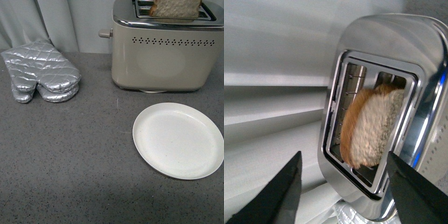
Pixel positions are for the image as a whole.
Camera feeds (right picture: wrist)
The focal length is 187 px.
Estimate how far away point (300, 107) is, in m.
0.323
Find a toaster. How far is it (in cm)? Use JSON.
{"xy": [428, 92], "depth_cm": 16.8}
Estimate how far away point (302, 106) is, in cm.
32.5
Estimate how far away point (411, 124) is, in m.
0.182
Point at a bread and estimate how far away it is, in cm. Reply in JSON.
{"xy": [371, 126], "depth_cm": 20.3}
